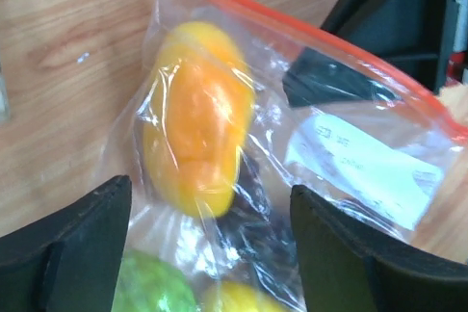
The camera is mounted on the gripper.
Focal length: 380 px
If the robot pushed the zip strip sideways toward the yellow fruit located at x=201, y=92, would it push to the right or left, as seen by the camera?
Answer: left
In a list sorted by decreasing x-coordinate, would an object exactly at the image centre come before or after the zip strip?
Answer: after
